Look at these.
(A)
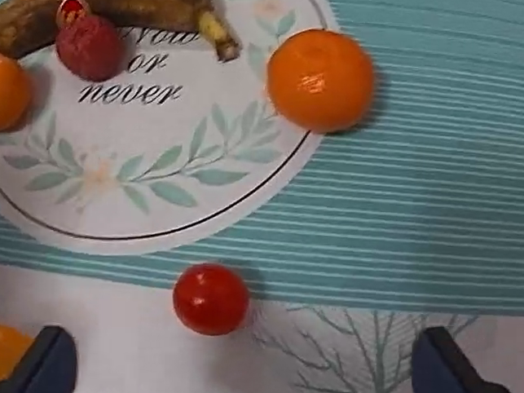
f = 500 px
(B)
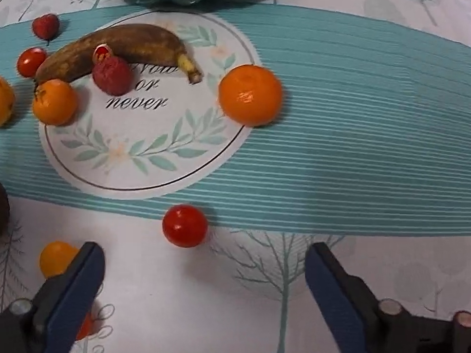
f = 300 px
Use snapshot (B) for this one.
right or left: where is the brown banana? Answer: left
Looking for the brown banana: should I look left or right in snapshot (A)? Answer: left
